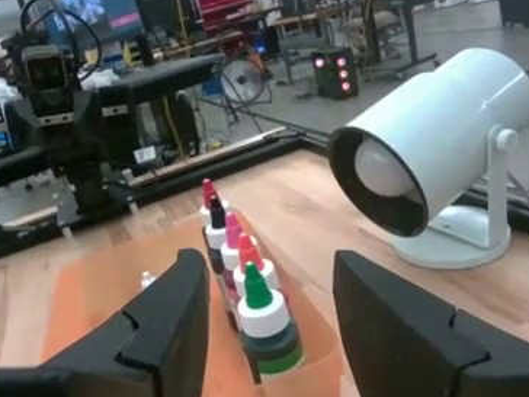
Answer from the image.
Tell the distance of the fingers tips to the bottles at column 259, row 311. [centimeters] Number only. 15.8
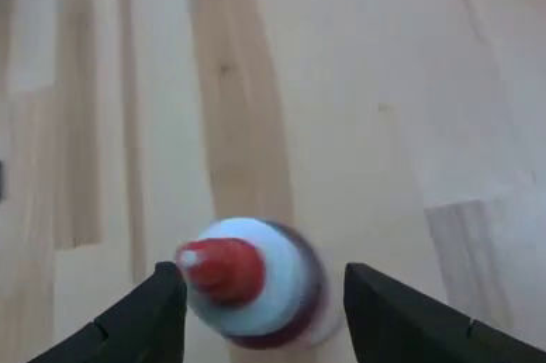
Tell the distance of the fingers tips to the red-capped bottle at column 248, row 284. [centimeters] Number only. 1.0
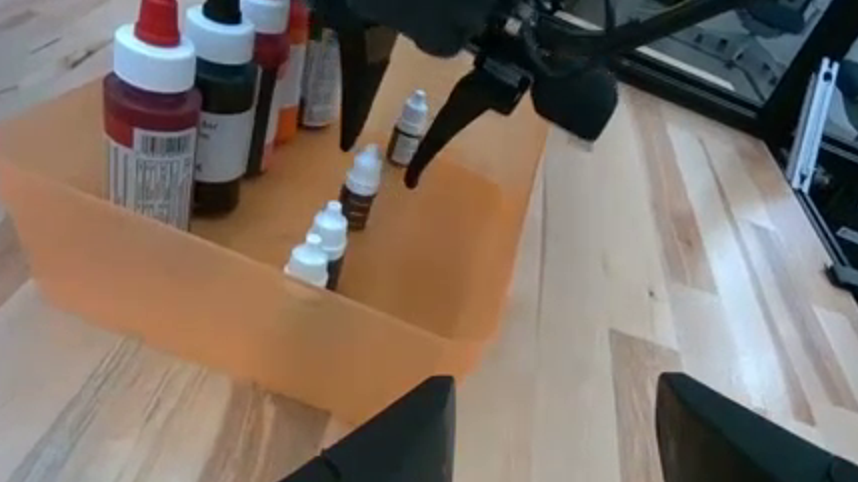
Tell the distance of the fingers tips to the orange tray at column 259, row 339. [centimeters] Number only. 17.0
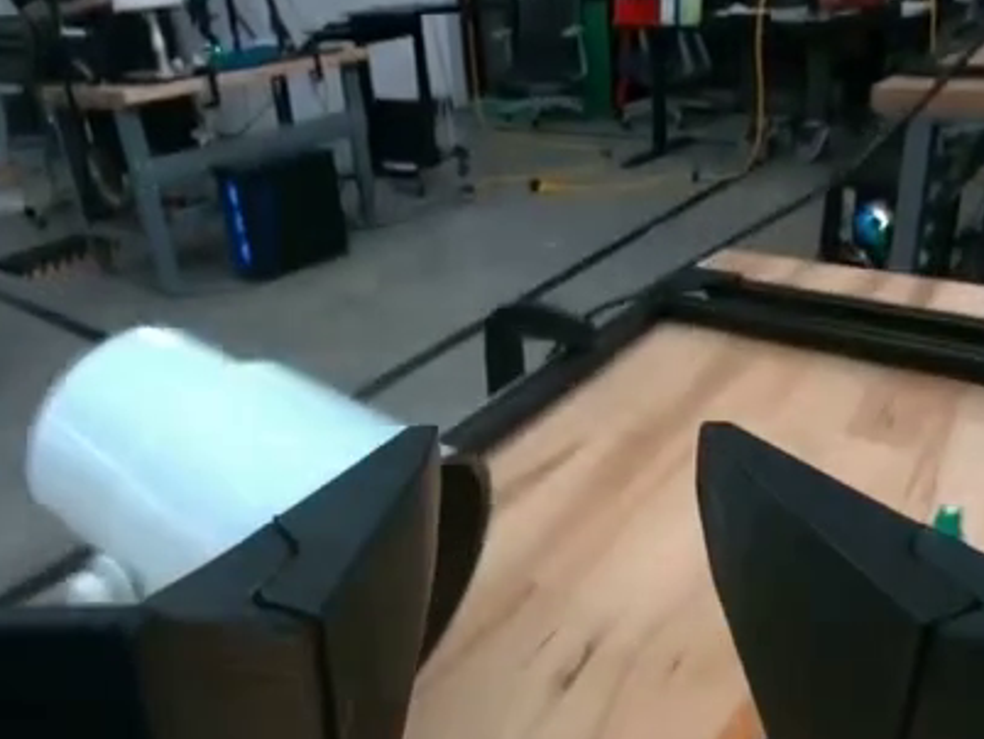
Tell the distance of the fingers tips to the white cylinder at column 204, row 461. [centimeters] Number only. 19.7
